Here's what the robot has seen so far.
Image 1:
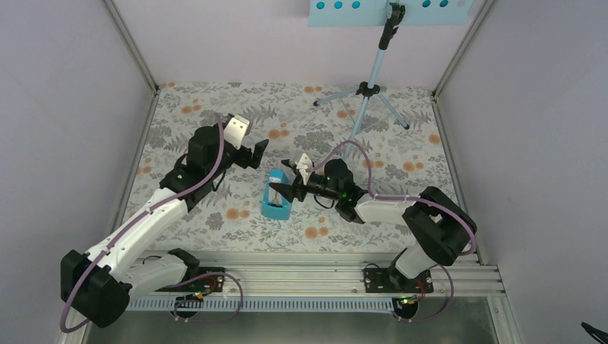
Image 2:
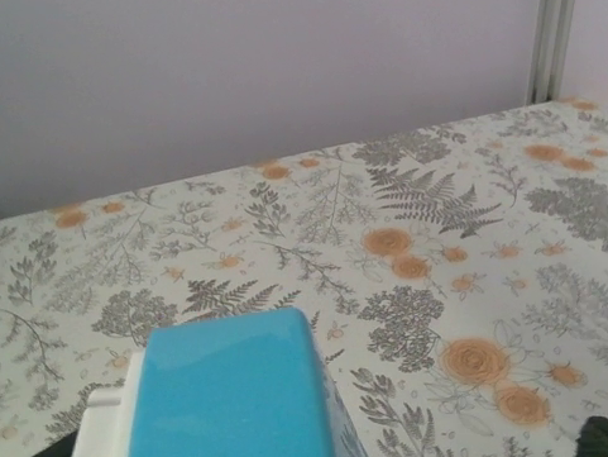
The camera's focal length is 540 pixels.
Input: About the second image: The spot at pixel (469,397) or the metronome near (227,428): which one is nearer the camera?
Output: the metronome near (227,428)
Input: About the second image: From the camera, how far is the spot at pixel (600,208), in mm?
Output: 465 mm
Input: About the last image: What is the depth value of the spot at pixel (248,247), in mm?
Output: 464 mm
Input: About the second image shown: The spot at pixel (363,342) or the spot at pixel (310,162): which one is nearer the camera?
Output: the spot at pixel (363,342)
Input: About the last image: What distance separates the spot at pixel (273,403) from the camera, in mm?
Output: 69 mm
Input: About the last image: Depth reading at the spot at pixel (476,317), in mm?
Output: 363 mm
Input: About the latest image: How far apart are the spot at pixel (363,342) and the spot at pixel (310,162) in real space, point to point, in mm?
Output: 282 mm
